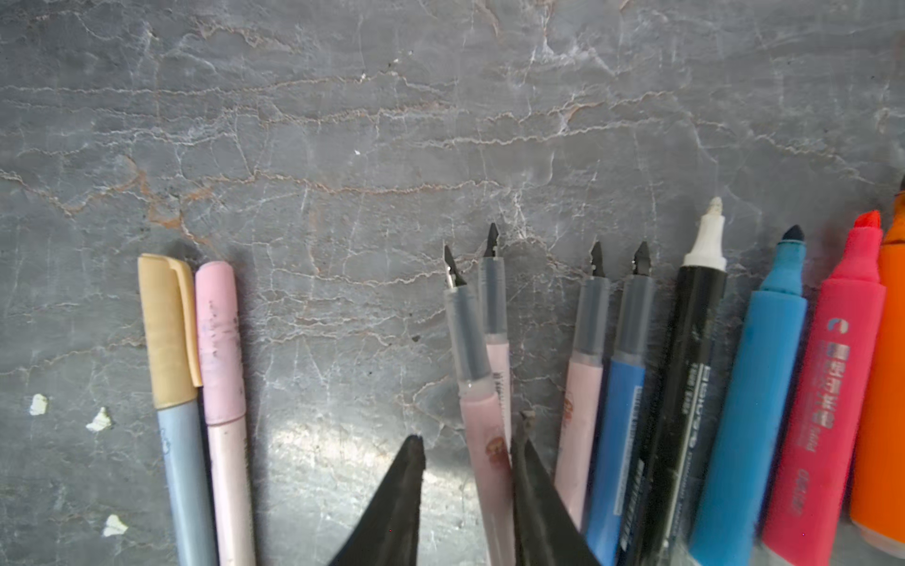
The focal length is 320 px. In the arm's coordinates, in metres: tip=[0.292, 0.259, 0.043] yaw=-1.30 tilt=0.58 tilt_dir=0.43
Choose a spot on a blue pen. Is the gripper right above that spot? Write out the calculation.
Blue pen: at (771, 333)
Spot straight below the gripper: (468, 418)
Offset right in the picture ≈ 0.106 m
Offset up in the picture ≈ 0.032 m
Picture right, in the arm's axes = (cos(yaw), sin(yaw)) = (cos(-1.30), sin(-1.30)) = (0.267, -0.964)
Picture up, in the arm's axes = (-sin(yaw), cos(yaw)) = (0.964, 0.267)
Move = offset right * picture right + offset up * picture up = 0.106 * (0.267, -0.964) + 0.032 * (0.964, 0.267) = (0.059, -0.094) m
New position = tip + move = (0.292, 0.259) + (0.059, -0.094) = (0.351, 0.165) m
Length of the move = sqrt(0.059^2 + (-0.094)^2) = 0.111 m
Lined up (within 0.02 m)? 0.111 >= 0.02, so no
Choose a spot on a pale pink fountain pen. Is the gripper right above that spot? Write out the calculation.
Pale pink fountain pen: at (215, 279)
Spot straight below the gripper: (468, 418)
Offset right in the picture ≈ -0.097 m
Offset up in the picture ≈ 0.051 m
Picture right, in the arm's axes = (cos(yaw), sin(yaw)) = (cos(-1.30), sin(-1.30)) = (0.267, -0.964)
Picture up, in the arm's axes = (-sin(yaw), cos(yaw)) = (0.964, 0.267)
Move = offset right * picture right + offset up * picture up = -0.097 * (0.267, -0.964) + 0.051 * (0.964, 0.267) = (0.023, 0.107) m
New position = tip + move = (0.292, 0.259) + (0.023, 0.107) = (0.315, 0.366) m
Length of the move = sqrt(0.023^2 + 0.107^2) = 0.109 m
Lined up (within 0.02 m)? 0.109 >= 0.02, so no
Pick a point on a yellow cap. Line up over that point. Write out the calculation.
Yellow cap: at (165, 274)
Spot straight below the gripper: (468, 418)
Offset right in the picture ≈ -0.120 m
Offset up in the picture ≈ 0.053 m
Picture right, in the arm's axes = (cos(yaw), sin(yaw)) = (cos(-1.30), sin(-1.30)) = (0.267, -0.964)
Picture up, in the arm's axes = (-sin(yaw), cos(yaw)) = (0.964, 0.267)
Move = offset right * picture right + offset up * picture up = -0.120 * (0.267, -0.964) + 0.053 * (0.964, 0.267) = (0.019, 0.130) m
New position = tip + move = (0.292, 0.259) + (0.019, 0.130) = (0.311, 0.389) m
Length of the move = sqrt(0.019^2 + 0.130^2) = 0.131 m
Lined up to begin with (within 0.02 m)? 0.131 >= 0.02, so no
